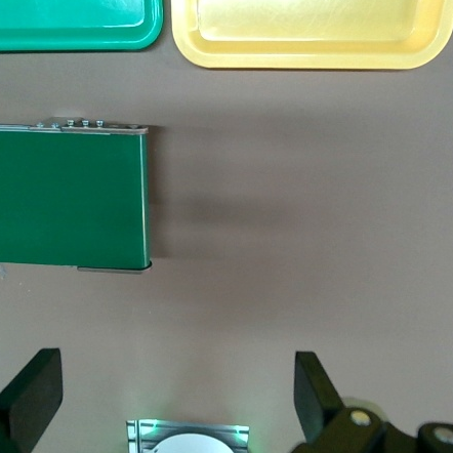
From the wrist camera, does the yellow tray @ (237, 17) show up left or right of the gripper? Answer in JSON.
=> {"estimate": "right"}
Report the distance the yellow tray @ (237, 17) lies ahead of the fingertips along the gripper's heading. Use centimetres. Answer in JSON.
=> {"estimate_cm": 26.1}
